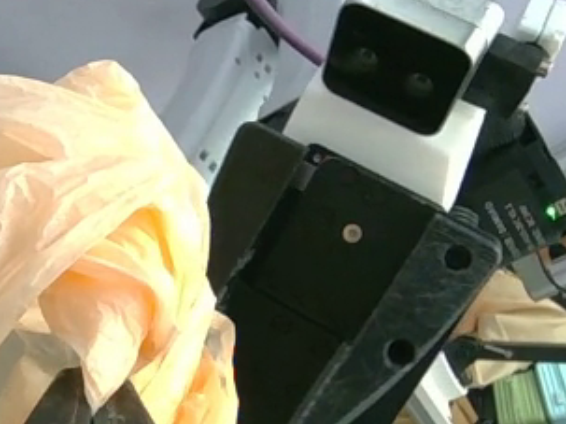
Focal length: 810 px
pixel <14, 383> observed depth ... 13 cm
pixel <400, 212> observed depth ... 26 cm
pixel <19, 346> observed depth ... 13 cm
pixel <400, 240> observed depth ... 26 cm
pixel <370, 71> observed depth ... 26 cm
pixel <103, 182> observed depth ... 15 cm
